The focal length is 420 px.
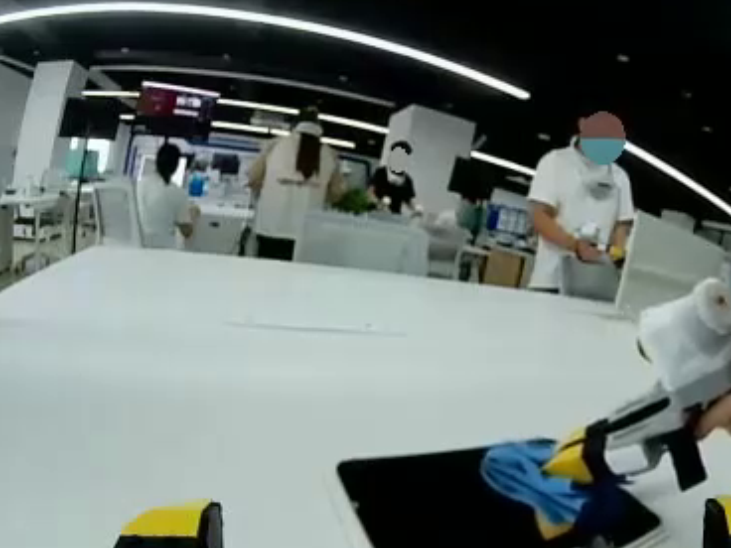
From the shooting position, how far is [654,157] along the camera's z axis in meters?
4.49

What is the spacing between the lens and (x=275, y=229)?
247.1 centimetres

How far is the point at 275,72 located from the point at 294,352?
597.3 centimetres

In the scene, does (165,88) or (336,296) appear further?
(165,88)

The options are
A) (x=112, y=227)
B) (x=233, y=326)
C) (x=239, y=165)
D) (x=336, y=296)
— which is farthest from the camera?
(x=239, y=165)

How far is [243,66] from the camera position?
208.98 inches

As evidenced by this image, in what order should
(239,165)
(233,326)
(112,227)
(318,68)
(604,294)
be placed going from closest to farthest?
(233,326) < (604,294) < (112,227) < (318,68) < (239,165)

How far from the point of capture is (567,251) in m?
1.62

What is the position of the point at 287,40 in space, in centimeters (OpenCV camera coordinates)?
(-114.3, -297.2, 474.8)

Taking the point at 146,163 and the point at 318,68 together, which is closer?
the point at 146,163

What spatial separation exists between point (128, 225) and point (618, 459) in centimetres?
230.6

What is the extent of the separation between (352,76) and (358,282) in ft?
18.14

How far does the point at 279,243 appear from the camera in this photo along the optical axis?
8.094ft

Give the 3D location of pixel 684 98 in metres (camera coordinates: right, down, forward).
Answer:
(3.190, -2.049, 3.240)

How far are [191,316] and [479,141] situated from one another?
5.98m

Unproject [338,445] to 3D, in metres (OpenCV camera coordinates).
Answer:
(-0.027, 0.143, 0.337)

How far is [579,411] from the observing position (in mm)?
463

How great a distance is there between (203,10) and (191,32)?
4.144 feet

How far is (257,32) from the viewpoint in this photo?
177.06 inches

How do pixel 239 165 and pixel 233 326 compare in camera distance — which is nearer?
pixel 233 326

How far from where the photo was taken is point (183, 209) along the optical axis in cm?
245.7

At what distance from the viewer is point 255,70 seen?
5404mm

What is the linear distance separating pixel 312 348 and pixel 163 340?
206 mm
